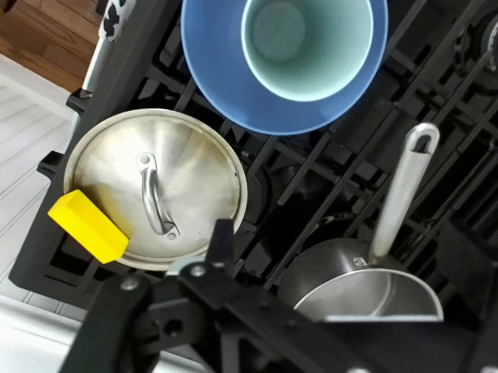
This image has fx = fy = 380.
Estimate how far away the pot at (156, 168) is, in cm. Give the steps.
Real size ≈ 15.3 cm
Opposite edges: (111, 219), (220, 136)
Apparent size = sqrt((220 - 111)^2 + (219 - 136)^2) = 137 px
Distance = focal length * real size / apparent size = 380 * 15.3 / 137 = 42.4 cm
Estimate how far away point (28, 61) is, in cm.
120.8
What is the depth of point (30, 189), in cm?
75.2
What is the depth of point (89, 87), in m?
0.522
